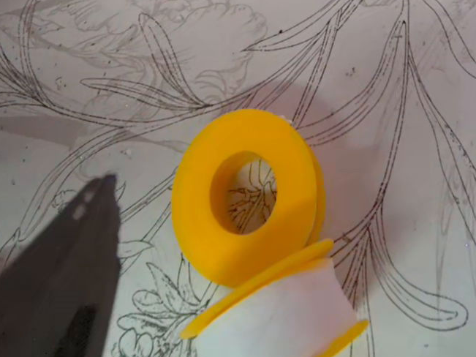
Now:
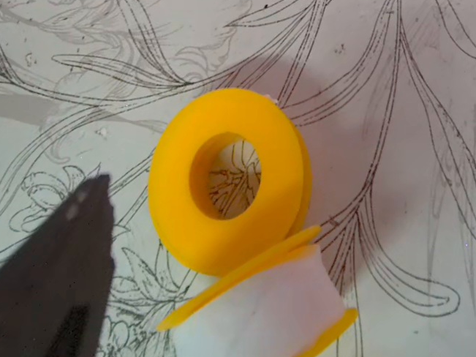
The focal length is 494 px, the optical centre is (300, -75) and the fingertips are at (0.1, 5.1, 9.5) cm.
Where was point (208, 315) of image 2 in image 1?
[227, 320]
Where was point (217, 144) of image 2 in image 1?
[235, 163]
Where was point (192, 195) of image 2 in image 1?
[212, 211]
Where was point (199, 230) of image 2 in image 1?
[218, 243]
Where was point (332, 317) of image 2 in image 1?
[345, 324]
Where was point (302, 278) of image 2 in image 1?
[316, 287]
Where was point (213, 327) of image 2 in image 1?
[232, 330]
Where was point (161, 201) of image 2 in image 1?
[183, 217]
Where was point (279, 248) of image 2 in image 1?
[294, 258]
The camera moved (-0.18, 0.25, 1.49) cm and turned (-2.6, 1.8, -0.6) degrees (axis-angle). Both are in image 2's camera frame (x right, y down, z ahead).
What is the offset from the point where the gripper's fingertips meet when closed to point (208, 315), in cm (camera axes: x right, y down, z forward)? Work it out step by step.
Same point in image 1: (227, 320)
Lens distortion: small
Corrected for the turn = (227, 320) rotated by (2.6, -1.8, 0.6) degrees = (210, 286)
Parallax in y = 286 - 315 = -29 px
Pixels from centre = 286 - (-75) = 361 px
Depth = (focal length × move down - pixels from centre × move ahead) / parallax = (494 × 0.25 - 361 × 1.49) / (-29) = (123.5 - 537.89) / (-29) = -414.39 / (-29) = 14.3 cm
Right of the camera ≈ -2.7 cm
Down from the camera ≈ 10.6 cm
Offset = (right, down, depth) - fingertips = (-2.7, 10.6, 14.3) - (0.1, 5.1, 9.5) = (-2.8, 5.5, 4.8) cm
Between the fingers? no
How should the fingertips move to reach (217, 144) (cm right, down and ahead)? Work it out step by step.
Same point in image 1: (235, 163)
Lens distortion: small
Corrected for the turn = (235, 163) rotated by (2.6, -1.8, 0.6) degrees = (218, 136)
Parallax in y = 136 - 144 = -8 px, too small to triangulate
Depth by eye ≈ 19.6 cm
Right of the camera ≈ -3.3 cm
Down from the camera ≈ 8.1 cm
Offset = (right, down, depth) - fingertips = (-3.3, 8.1, 19.6) - (0.1, 5.1, 9.5) = (-3.4, 3.0, 10.1) cm
Between the fingers? no
